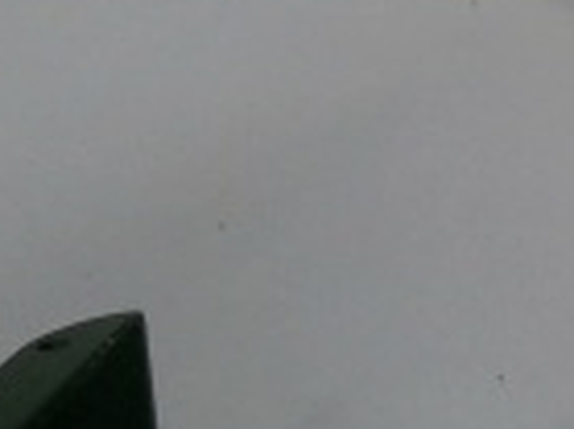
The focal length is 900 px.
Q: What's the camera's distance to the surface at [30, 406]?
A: 2.9 in
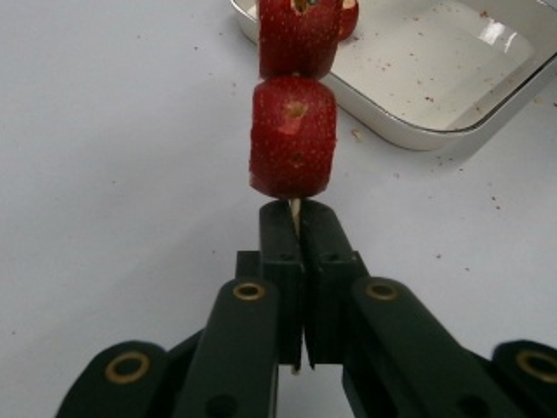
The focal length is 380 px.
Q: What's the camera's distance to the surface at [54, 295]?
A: 4.8 in
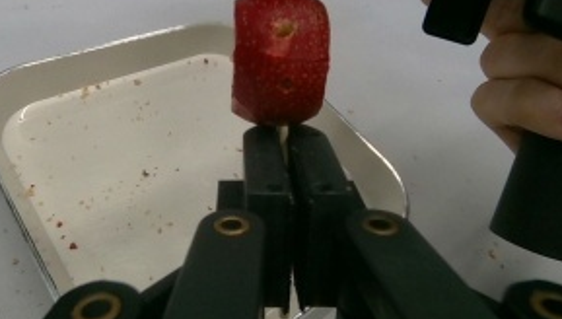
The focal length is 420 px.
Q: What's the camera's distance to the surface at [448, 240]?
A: 8.5 in
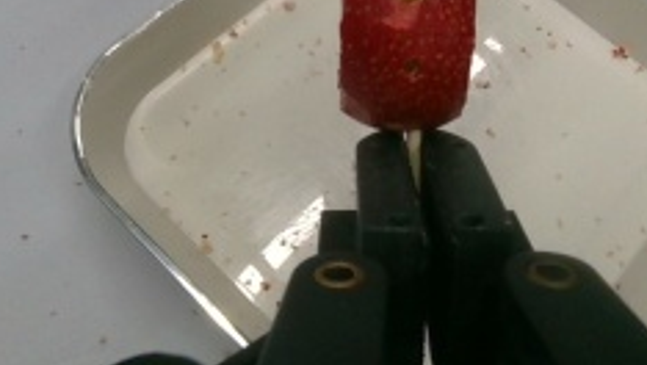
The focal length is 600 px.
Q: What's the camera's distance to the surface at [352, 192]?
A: 6.5 in
